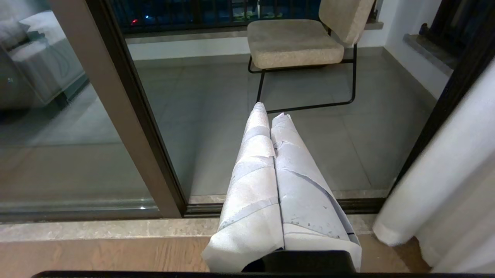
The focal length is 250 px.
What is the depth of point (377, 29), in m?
2.10
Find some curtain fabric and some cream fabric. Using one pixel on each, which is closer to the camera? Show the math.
Curtain fabric: pixel (439, 207), depth ≈ 77.5 cm
Cream fabric: pixel (291, 43), depth ≈ 152.0 cm
Compare the depths: 77.5 < 152.0
Closer: curtain fabric
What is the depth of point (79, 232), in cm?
107.5
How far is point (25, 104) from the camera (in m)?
1.52
